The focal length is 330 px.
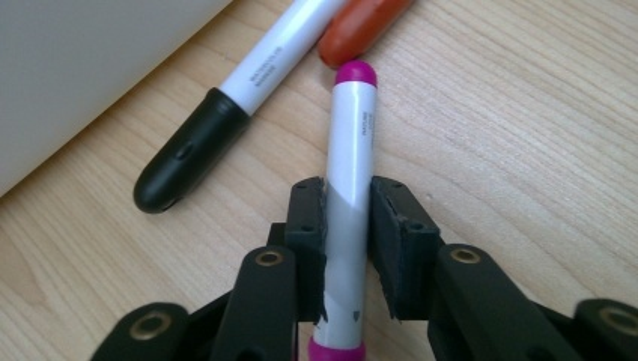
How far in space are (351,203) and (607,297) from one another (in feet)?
0.288

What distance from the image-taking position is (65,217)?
121 mm

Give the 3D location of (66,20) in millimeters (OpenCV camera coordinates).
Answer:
(-64, -41, 83)

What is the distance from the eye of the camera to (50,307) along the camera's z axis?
116 mm

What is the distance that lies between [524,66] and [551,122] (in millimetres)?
22

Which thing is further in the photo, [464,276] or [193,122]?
[193,122]

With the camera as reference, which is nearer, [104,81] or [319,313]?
[319,313]

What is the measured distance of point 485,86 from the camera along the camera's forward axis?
115mm

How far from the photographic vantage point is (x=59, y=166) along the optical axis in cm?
12.4

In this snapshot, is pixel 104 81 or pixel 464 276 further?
pixel 104 81

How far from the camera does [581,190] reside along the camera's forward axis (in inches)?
4.21

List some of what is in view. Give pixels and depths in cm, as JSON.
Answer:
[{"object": "magenta marker", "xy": [346, 196], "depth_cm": 8.9}, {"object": "bin wall", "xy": [82, 68], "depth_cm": 9.6}, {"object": "red-capped marker", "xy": [361, 26], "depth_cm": 10.8}]

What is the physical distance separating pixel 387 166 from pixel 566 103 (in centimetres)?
6.5

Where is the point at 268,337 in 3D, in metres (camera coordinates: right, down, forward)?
(-0.008, 0.024, 0.051)

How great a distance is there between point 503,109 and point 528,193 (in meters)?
0.030

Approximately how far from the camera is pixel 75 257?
0.118m

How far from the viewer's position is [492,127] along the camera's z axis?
0.112 metres

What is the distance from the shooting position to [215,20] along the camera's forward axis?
12.8cm
